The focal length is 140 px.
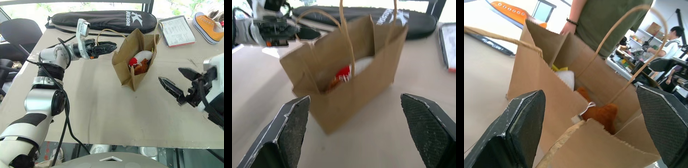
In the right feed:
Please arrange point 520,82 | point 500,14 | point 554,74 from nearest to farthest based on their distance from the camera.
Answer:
point 554,74, point 520,82, point 500,14

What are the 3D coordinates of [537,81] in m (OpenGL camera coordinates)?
(-0.053, 0.004, -0.188)

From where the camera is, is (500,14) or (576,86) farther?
(500,14)

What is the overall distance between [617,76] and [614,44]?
63.9 cm

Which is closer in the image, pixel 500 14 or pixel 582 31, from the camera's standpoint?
pixel 500 14

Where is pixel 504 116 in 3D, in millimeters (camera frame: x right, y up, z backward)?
(-32, -15, -62)

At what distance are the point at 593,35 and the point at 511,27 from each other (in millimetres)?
527

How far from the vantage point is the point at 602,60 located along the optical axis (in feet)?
1.182

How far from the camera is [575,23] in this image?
0.796 meters

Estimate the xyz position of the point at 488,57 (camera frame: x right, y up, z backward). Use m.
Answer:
(-0.215, 0.063, -0.335)

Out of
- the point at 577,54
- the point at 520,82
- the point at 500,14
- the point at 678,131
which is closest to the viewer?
the point at 678,131

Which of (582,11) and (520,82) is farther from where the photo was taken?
(582,11)

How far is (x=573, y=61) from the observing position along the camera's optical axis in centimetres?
38.6

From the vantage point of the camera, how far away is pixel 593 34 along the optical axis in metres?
0.869

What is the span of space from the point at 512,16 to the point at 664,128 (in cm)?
66.0

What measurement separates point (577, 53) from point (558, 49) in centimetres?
6.8

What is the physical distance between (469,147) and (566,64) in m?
0.282

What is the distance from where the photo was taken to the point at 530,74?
0.196m

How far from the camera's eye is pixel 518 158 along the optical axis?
60 mm

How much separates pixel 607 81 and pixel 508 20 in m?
0.485

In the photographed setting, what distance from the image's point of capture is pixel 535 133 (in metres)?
0.077

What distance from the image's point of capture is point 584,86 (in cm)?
38.2

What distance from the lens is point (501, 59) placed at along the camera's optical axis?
35.9 centimetres
